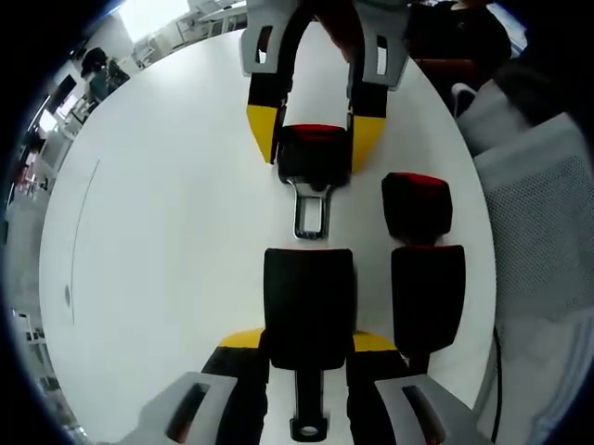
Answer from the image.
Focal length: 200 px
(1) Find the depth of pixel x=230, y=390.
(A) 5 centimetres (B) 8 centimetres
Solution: A
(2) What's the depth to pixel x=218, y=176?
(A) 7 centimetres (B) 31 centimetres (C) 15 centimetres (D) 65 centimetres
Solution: C
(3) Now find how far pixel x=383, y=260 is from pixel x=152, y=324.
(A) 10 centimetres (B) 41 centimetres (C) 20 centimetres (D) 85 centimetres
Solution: C
